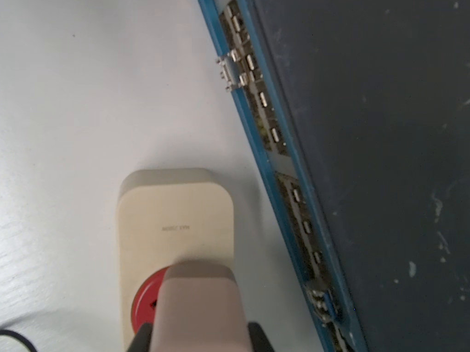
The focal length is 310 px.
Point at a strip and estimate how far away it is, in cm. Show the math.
Pixel: (172, 214)
Endpoints: (118, 258), (234, 253)
Size in pixels = √((234 - 118)² + (258 - 253)²) = 116 px
Physical size ≈ 4.4 cm
Distance = focal length × physical size / size in pixels = 310 × 4.4 / 116 = 11.8 cm
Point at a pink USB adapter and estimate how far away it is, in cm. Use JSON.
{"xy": [202, 319], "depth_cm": 8.1}
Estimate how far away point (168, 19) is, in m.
0.136
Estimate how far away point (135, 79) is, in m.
0.136
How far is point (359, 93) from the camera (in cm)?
10.9
